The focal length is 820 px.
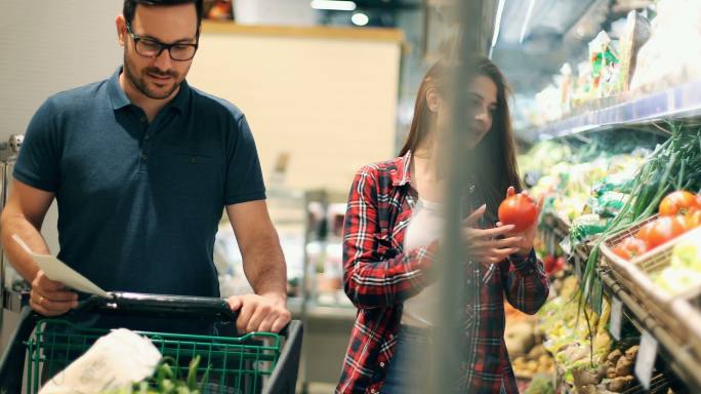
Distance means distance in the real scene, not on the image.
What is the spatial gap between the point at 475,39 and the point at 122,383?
2.91 ft

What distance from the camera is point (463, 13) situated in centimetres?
90

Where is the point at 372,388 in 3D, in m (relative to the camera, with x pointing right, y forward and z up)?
(0.05, 1.89, -0.44)

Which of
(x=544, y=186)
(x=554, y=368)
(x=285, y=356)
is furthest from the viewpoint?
(x=544, y=186)

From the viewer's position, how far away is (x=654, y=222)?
73.1 inches

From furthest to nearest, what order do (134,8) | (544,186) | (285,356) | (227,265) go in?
(227,265), (544,186), (134,8), (285,356)

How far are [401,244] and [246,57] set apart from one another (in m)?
3.73

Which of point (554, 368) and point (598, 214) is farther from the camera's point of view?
point (554, 368)

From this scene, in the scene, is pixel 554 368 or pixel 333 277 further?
pixel 333 277

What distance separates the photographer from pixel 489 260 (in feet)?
5.37

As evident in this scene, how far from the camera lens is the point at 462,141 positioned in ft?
2.99

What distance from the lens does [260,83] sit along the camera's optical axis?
5457 mm

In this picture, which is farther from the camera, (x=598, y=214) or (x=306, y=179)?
(x=306, y=179)

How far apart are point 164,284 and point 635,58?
135 centimetres

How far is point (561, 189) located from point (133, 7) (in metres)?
2.00

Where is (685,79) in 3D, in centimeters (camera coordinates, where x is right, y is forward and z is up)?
(67, 166, 24)

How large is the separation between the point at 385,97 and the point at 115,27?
140 inches

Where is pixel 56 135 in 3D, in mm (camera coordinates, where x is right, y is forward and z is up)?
(-663, 1859, 138)

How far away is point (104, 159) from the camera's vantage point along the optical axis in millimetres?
1856

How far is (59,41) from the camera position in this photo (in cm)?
212

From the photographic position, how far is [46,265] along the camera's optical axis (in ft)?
4.85

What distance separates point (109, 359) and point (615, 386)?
4.60 ft

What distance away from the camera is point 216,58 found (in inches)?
217
